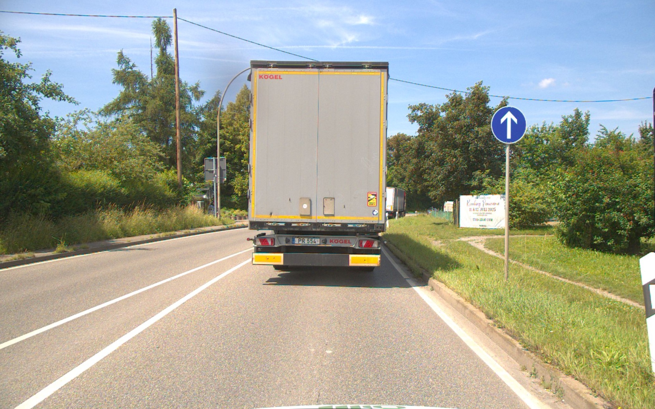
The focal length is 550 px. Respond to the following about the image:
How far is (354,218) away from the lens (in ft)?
32.8

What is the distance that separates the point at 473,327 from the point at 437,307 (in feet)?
4.40

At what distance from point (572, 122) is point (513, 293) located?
41.2m

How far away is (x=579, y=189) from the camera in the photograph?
59.1ft

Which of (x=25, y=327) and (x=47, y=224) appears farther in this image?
(x=47, y=224)

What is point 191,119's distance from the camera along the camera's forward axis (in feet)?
124

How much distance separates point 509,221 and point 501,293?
22361mm

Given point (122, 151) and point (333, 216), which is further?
point (122, 151)

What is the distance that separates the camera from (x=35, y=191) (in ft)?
55.8

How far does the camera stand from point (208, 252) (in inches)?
668

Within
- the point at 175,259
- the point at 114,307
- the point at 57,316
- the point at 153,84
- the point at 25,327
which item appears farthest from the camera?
the point at 153,84

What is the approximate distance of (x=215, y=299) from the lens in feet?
28.5

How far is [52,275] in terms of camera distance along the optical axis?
1107cm

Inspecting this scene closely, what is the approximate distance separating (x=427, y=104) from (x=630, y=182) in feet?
90.9

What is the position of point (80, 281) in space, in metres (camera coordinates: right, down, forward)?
(-4.77, 1.44, 10.42)

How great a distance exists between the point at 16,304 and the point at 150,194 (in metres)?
19.6

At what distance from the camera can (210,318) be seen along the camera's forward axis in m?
7.21

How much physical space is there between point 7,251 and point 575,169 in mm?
17024

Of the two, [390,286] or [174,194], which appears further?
[174,194]

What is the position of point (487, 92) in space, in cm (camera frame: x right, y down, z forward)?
(984, -663, 3510)

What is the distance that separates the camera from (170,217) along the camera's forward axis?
26.6 m

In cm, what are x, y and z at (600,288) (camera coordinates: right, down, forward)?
(577, 180, 1186)

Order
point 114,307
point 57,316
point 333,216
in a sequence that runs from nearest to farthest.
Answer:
point 57,316, point 114,307, point 333,216
